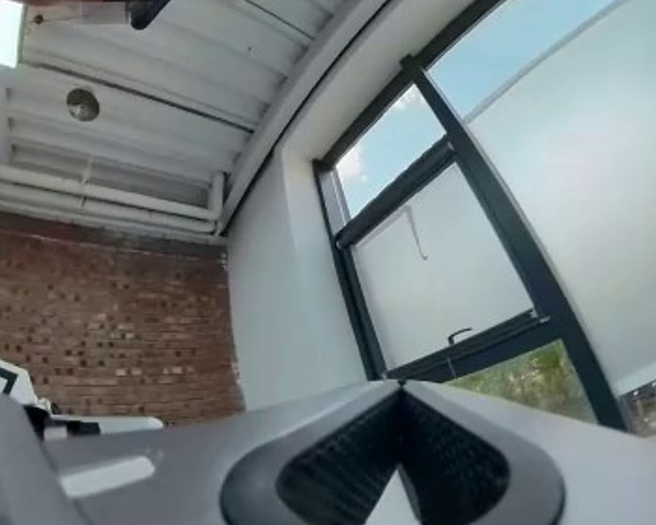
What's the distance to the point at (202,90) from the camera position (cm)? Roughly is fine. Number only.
158

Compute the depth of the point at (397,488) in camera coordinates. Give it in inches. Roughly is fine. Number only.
40

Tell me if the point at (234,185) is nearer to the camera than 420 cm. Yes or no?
Yes

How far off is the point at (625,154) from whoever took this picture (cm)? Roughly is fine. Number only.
51

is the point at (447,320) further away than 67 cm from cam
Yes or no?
Yes

